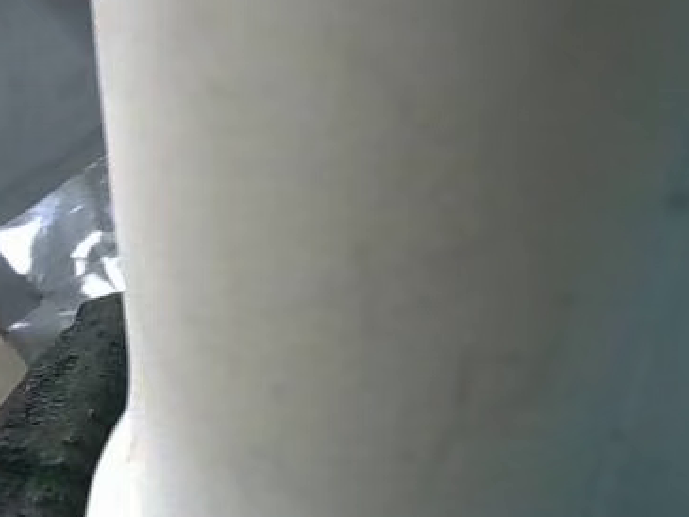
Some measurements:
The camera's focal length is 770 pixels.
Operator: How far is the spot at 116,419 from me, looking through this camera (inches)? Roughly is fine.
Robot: around 3in
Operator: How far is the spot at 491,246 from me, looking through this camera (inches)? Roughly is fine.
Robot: around 2in
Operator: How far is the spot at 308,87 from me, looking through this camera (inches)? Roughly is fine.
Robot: around 2in
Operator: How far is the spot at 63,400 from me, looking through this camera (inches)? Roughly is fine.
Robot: around 3in
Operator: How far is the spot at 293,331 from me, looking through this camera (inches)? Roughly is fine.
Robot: around 2in
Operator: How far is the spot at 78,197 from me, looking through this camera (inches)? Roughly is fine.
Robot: around 10in
